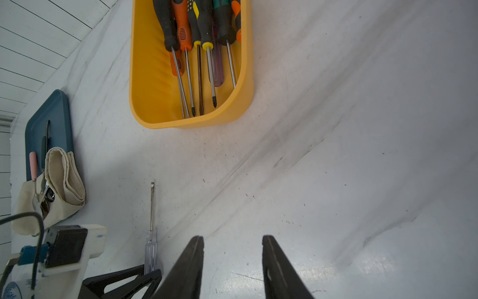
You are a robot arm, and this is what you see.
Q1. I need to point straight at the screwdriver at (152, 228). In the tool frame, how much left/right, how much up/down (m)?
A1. 0.130 meters to the left; 0.137 meters down

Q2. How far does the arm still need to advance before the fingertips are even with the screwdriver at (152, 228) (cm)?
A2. 12.4 centimeters

